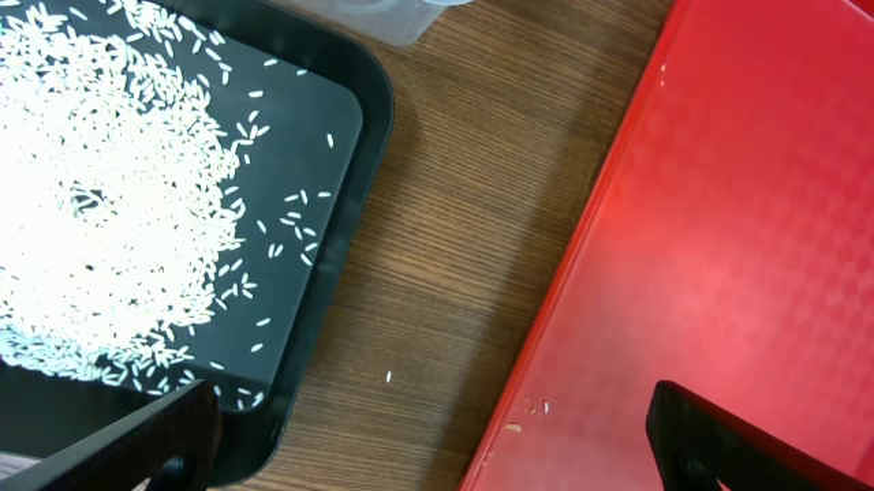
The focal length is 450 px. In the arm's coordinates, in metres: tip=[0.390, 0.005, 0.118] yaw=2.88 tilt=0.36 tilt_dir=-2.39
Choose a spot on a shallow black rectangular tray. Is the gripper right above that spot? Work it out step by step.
Shallow black rectangular tray: at (56, 409)
Going straight down, the gripper lands at: (386, 276)
Gap right in the picture ≈ -0.141 m
Gap up in the picture ≈ -0.051 m
Picture right, in the arm's axes = (cos(yaw), sin(yaw)) = (cos(2.88), sin(2.88)) = (-0.966, 0.259)
Picture up, in the arm's axes = (-sin(yaw), cos(yaw)) = (-0.259, -0.966)
Move = gap right × picture right + gap up × picture up = -0.141 × (-0.966, 0.259) + (-0.051) × (-0.259, -0.966) = (0.149, 0.013) m
New position = tip + move = (0.390, 0.005) + (0.149, 0.013) = (0.539, 0.018) m
Distance to move = √(0.149² + 0.013²) = 0.150 m
Lined up (within 0.02 m)? 0.150 ≥ 0.02, so no
